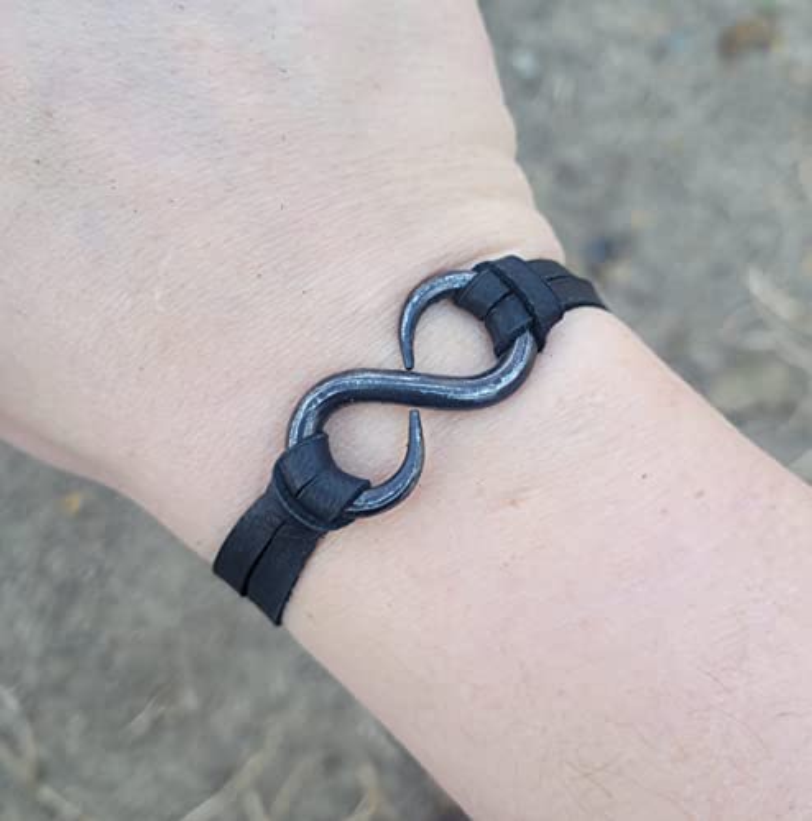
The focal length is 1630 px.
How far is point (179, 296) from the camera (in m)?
0.205
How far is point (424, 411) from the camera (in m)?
0.202
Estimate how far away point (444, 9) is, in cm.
22.4
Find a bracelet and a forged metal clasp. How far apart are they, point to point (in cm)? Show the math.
Bracelet: pixel (349, 496), depth ≈ 19.1 cm
Forged metal clasp: pixel (413, 393), depth ≈ 19.6 cm
Offset across the image ≈ 1.4 cm
Depth offset = 19.6 − 19.1 = 0.5 cm
Distance = √(offset across the image² + depth offset²) = √(1.4² + 0.5²) = 1.5 cm
